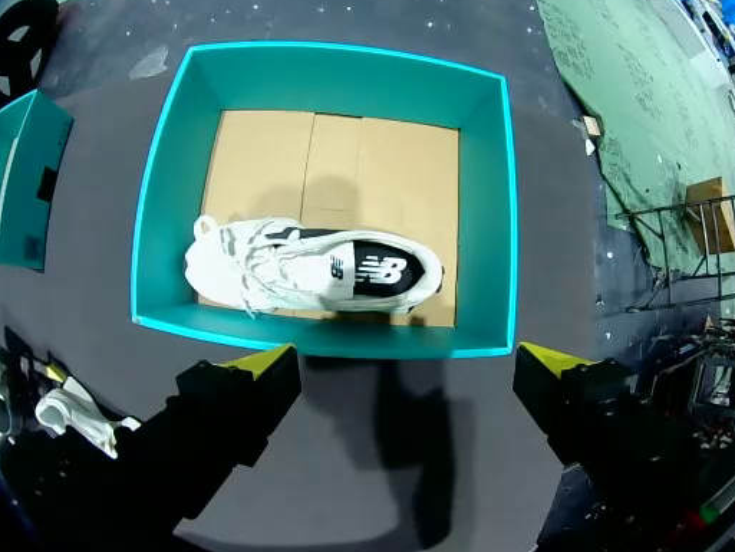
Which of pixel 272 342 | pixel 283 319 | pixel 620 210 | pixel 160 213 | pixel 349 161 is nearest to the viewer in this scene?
pixel 272 342

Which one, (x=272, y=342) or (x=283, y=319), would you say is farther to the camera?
(x=283, y=319)

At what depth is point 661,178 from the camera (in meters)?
1.36

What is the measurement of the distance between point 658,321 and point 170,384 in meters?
2.46

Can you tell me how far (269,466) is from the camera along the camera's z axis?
0.37m

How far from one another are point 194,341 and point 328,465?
25.3 cm

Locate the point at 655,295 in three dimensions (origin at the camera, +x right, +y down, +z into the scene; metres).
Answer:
(1.883, 0.206, 1.345)

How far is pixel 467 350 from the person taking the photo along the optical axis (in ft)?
0.85

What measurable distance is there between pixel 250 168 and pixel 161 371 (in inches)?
12.67

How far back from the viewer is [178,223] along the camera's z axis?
309 mm

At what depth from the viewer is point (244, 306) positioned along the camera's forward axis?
318 millimetres

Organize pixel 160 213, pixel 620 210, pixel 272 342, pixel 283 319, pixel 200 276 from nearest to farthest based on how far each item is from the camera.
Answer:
pixel 272 342 → pixel 160 213 → pixel 200 276 → pixel 283 319 → pixel 620 210

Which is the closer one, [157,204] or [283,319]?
[157,204]

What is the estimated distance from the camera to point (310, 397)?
0.38 meters

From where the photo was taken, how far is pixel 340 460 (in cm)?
38.4

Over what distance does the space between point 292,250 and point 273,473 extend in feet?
1.12

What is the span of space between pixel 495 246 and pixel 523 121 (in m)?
0.28

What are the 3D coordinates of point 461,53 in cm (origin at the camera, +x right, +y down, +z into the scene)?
(44.6, -111.3, 118.2)

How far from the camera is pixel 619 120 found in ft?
4.29

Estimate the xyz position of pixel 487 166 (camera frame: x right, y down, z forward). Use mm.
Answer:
(136, -125, 312)

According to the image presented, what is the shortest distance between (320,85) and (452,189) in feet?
0.74

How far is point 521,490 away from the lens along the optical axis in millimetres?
416

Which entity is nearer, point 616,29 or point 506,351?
point 506,351
